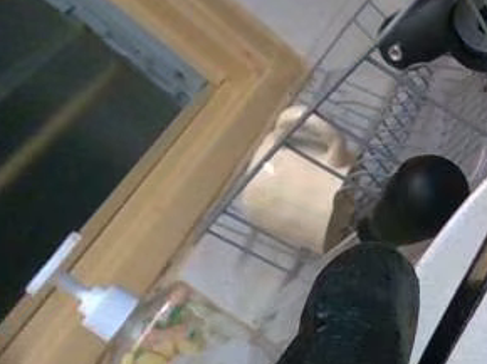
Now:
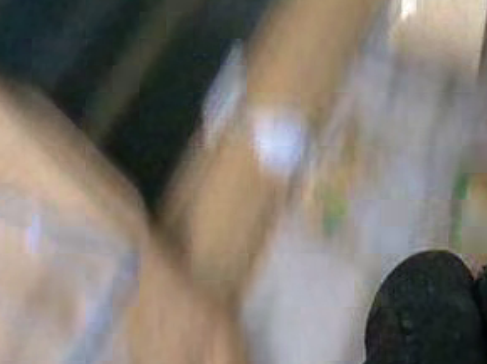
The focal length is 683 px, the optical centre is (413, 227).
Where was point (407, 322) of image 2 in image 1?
on the gripper
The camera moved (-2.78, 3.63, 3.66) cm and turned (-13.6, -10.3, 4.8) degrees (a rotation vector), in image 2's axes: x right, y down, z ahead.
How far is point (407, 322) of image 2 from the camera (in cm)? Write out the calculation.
Same point in image 1: it moves with the camera, so can't triangulate
Depth ~ 7.5 cm
